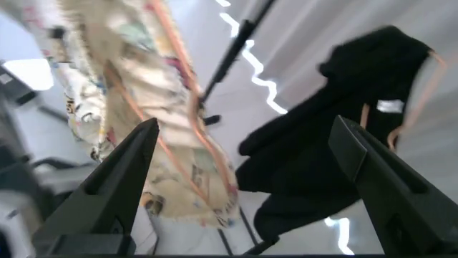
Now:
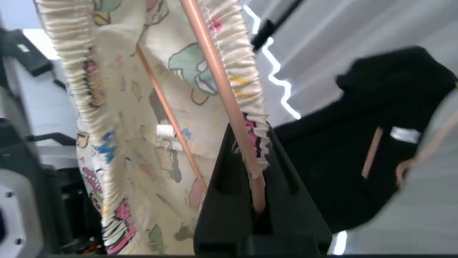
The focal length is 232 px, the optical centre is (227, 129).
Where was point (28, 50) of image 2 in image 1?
[9, 80]
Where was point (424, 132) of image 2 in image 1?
[407, 101]
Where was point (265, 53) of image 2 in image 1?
[245, 56]
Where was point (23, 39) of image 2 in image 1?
[3, 70]
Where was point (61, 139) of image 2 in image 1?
[55, 162]
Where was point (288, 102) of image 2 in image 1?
[274, 100]
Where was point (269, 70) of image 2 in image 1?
[251, 72]
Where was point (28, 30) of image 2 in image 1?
[8, 60]
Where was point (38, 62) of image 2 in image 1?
[21, 91]
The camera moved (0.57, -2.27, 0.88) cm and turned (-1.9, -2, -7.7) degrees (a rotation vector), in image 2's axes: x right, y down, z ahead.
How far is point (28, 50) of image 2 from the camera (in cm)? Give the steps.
In image 1: (9, 80)
Lens distortion: too large to triangulate
Depth ~ 100.9 cm
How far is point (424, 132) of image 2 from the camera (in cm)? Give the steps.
In image 1: (407, 101)
Lens distortion: small
With the camera's turn undone = (407, 101) rotated by (1.9, 2, 7.7) degrees = (424, 118)
Parallax in y = 118 - 132 = -14 px
Pixels from centre = 118 - 129 = -11 px
Depth = (focal length * move down - pixels from centre * move ahead) / parallax = (232 * (-2.27) - (-11) * 0.88) / (-14) = (-526.64 - (-9.68)) / (-14) = -516.96 / (-14) = 36.9 cm
